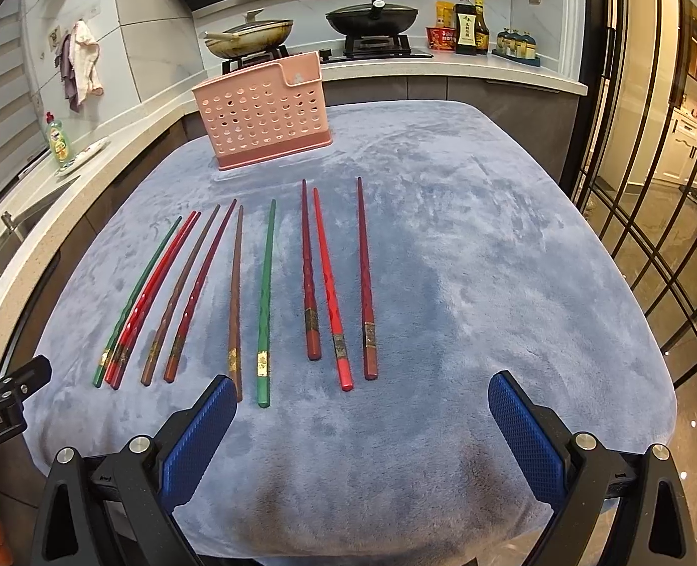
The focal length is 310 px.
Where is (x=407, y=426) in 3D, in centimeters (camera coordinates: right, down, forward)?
(3.4, 8.3, 16.4)

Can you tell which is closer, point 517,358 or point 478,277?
point 517,358

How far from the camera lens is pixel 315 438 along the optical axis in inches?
6.57

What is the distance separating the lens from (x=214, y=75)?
1126mm

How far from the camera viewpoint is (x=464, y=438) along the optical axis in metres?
0.15

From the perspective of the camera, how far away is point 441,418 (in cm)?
16.3

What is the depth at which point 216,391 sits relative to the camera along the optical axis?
9.8 centimetres

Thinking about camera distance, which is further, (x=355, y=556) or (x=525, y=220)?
(x=525, y=220)

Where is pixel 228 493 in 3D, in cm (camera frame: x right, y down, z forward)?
(-7.4, 12.6, 14.6)

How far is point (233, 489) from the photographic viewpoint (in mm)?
148

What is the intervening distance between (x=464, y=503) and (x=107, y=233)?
0.56 meters

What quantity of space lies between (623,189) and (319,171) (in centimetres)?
104.4

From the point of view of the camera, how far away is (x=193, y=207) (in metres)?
0.38

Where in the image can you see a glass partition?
(664, 204)

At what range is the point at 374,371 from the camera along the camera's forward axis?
0.619 ft

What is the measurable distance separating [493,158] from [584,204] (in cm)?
93.1

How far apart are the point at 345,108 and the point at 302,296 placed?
0.49 meters

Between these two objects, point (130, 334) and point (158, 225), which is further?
point (158, 225)
